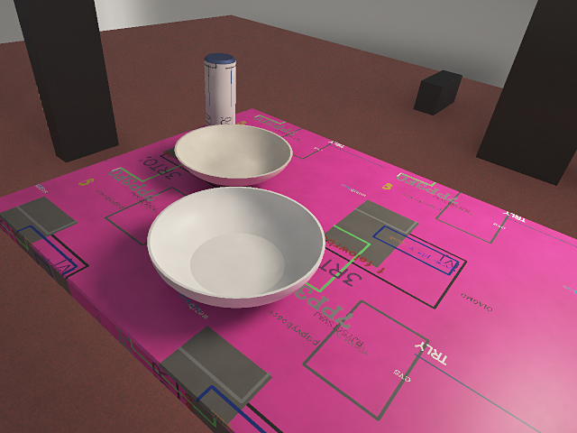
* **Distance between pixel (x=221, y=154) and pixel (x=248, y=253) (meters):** 0.25
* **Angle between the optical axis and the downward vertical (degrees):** 54
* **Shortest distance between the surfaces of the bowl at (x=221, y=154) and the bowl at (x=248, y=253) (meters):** 0.04
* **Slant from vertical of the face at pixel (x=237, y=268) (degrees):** 90
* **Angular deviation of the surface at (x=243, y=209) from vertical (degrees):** 46
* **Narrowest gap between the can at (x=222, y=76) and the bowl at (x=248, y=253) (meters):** 0.25
